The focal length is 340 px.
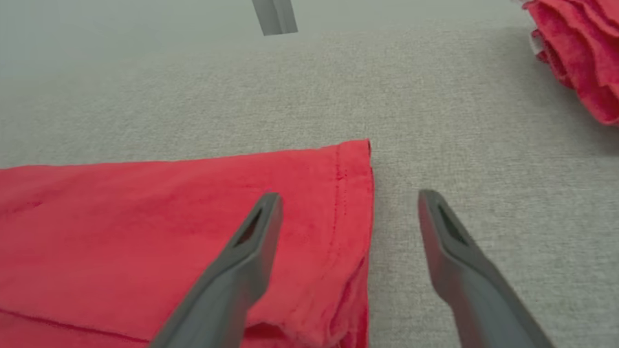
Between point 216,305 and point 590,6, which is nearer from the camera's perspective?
point 216,305

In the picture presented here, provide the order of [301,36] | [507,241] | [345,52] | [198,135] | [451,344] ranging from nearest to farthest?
[451,344] < [507,241] < [198,135] < [345,52] < [301,36]

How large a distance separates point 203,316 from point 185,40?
773 millimetres

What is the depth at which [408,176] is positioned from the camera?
0.18 meters

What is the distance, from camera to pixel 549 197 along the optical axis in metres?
0.16

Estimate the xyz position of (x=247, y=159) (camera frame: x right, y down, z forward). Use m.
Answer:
(-0.036, -0.008, 0.202)

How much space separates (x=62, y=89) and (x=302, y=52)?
0.26m

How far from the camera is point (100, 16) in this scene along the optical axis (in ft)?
2.37

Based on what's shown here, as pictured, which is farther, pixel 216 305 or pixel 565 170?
pixel 565 170

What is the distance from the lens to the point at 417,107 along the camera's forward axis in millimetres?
224

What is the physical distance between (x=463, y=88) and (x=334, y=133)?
98mm

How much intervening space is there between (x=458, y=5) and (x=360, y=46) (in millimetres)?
399

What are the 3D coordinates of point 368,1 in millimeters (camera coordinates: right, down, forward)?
(108, -314, 611)

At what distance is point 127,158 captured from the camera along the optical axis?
0.810 feet

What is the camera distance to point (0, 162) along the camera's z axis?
0.28m

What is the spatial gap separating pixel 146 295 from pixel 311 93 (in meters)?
0.17

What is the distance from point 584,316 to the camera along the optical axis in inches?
4.78

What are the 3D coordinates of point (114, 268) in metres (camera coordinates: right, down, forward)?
(-0.095, 0.046, 0.172)

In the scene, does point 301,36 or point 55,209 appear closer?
point 55,209

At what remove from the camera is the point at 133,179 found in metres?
0.21

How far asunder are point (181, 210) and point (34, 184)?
112 millimetres

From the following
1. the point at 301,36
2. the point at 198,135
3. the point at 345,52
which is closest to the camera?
the point at 198,135

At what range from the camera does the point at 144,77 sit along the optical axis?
1.142 feet
